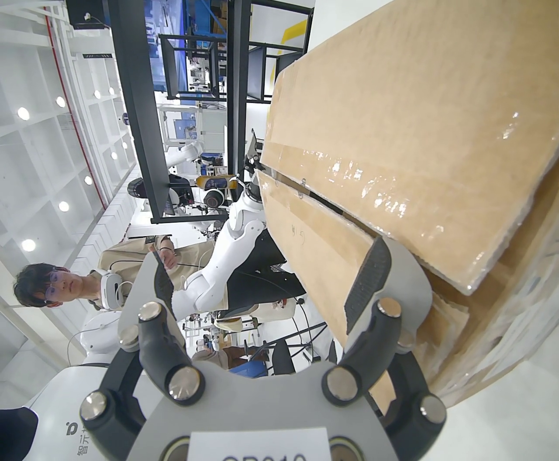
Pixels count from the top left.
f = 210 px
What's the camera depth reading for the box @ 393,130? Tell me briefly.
About 0.093 meters from the camera.

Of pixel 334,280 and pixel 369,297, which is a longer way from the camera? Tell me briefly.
Pixel 334,280.

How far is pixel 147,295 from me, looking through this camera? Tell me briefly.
0.086 meters from the camera.

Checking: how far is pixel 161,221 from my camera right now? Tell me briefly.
0.804 meters, roughly.

